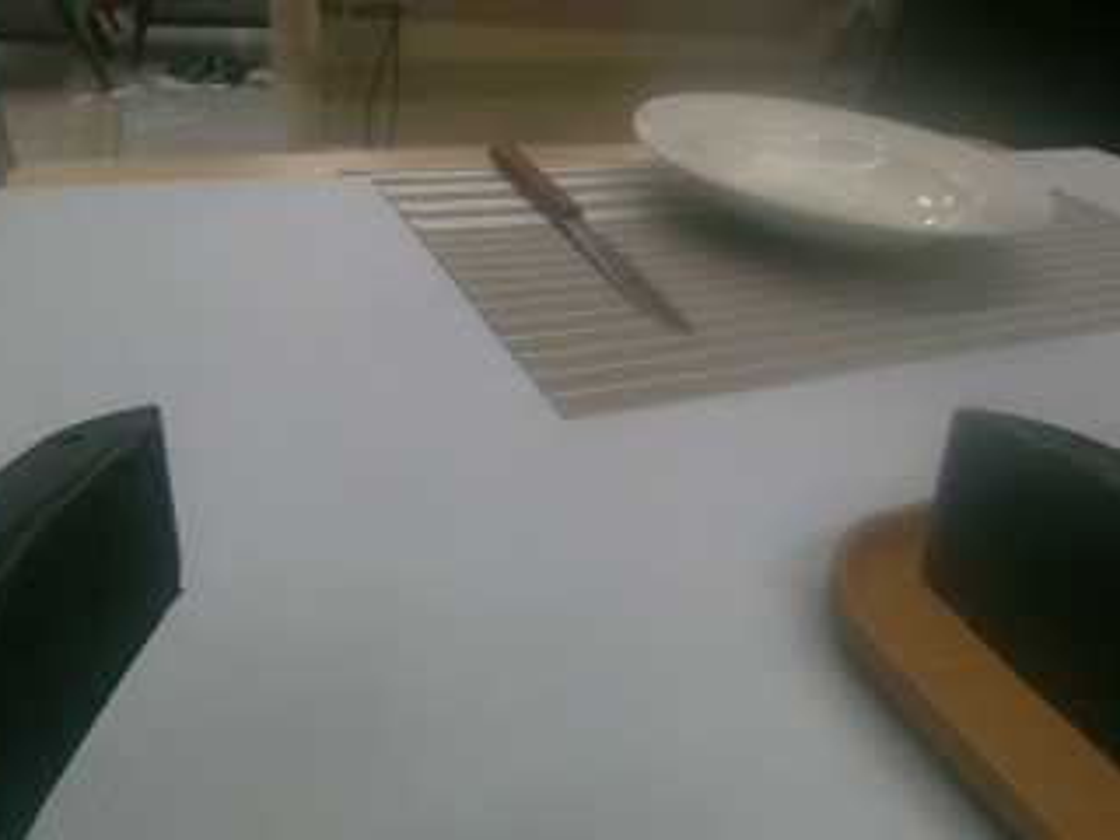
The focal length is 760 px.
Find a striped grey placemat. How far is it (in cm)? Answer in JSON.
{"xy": [799, 313], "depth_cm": 32.7}
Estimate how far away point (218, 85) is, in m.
3.010
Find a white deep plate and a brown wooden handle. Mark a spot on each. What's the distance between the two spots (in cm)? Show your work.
White deep plate: at (831, 173), depth ≈ 45.9 cm
Brown wooden handle: at (512, 166), depth ≈ 42.4 cm
Gap in the image plane ≈ 19.6 cm
Depth gap = 45.9 - 42.4 = 3.5 cm
Straight-line distance = √(gap in the image plane² + depth gap²) = √(19.6² + 3.5²) = 19.9 cm
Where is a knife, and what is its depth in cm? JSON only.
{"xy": [547, 197], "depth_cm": 38.9}
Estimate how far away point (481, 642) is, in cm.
17.5
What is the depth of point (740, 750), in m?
0.160
